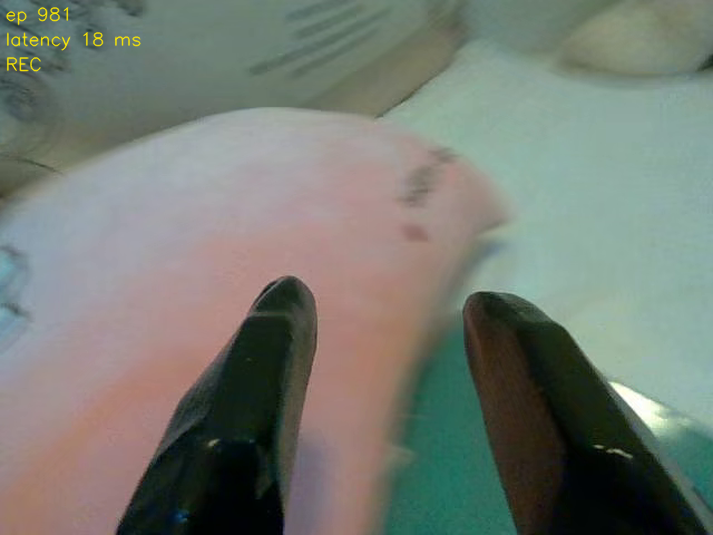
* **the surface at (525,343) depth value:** 7.5 cm.
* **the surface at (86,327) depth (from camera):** 16.8 cm.
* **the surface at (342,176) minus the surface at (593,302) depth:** -10.2 cm.
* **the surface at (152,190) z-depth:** 22.6 cm.
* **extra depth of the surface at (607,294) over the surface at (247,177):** 12.2 cm.
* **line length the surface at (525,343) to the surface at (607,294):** 32.4 cm.
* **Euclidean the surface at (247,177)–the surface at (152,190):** 4.7 cm.
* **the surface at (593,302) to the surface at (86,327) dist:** 33.3 cm.
